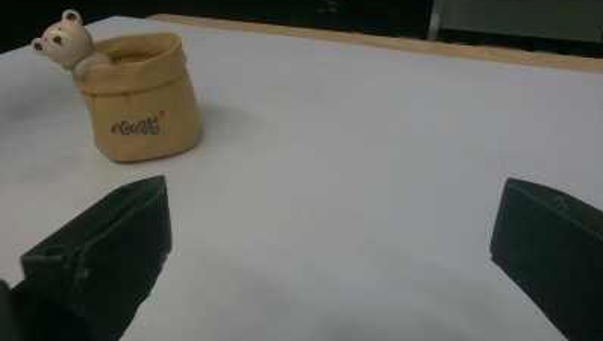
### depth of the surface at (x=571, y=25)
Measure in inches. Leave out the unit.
54.2

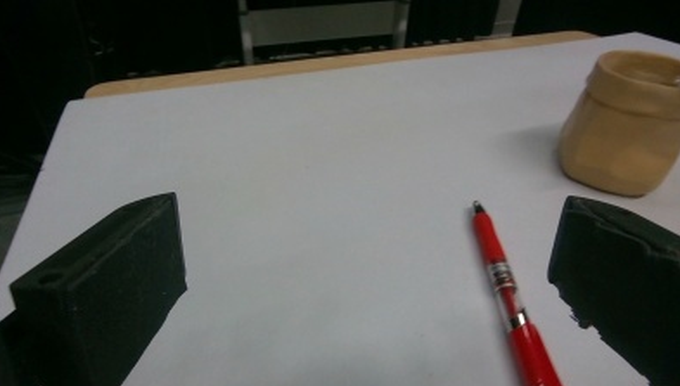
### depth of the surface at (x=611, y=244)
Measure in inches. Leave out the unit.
2.9

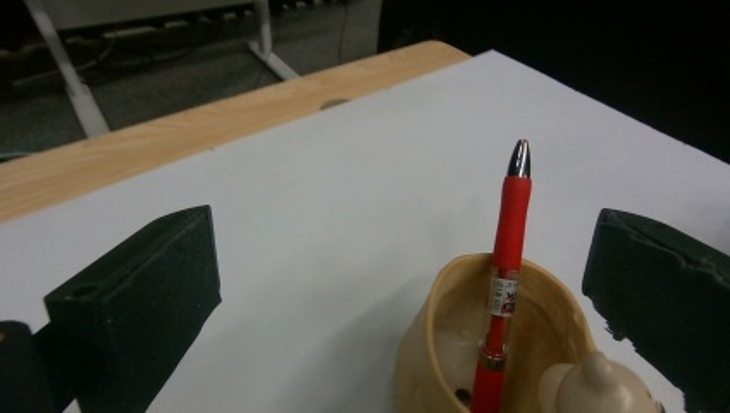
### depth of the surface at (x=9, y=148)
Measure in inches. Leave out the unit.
48.0

